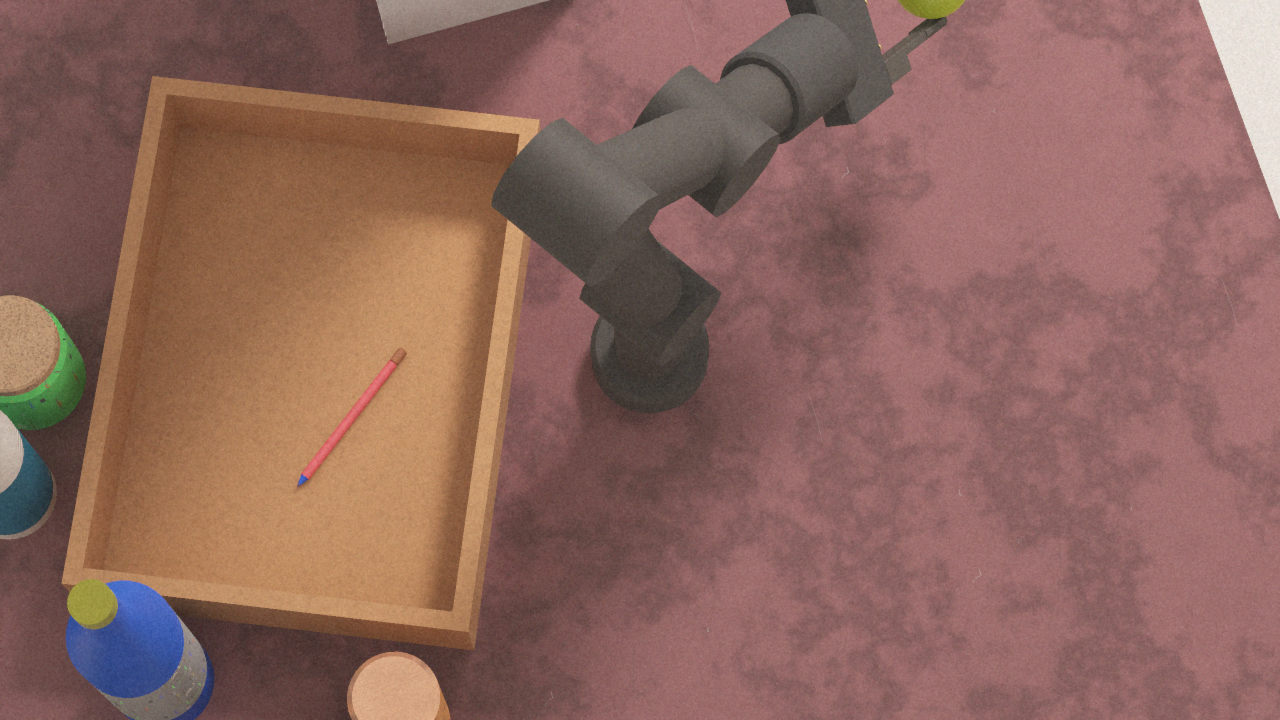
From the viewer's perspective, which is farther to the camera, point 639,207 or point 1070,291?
point 1070,291

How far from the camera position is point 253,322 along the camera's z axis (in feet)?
7.367

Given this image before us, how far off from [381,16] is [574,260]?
0.630 metres

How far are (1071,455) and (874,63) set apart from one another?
0.368 metres

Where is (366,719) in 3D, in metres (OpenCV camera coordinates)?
(-0.193, 0.253, 2.040)

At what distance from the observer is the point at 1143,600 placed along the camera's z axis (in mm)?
2187

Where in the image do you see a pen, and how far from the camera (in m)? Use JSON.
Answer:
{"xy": [352, 415], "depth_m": 2.217}

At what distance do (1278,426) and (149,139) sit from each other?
893mm

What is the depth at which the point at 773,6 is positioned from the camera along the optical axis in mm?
2322

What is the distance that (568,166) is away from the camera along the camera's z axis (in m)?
1.700

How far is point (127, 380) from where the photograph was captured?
219.9 cm

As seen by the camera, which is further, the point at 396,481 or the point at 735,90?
the point at 396,481

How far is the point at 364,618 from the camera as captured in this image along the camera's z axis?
6.915 ft

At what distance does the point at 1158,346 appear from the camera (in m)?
2.243

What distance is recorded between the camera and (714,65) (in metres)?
2.308

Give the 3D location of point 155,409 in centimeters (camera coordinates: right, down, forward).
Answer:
(-37.3, 3.8, 222.6)

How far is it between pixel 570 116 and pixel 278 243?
25.1cm
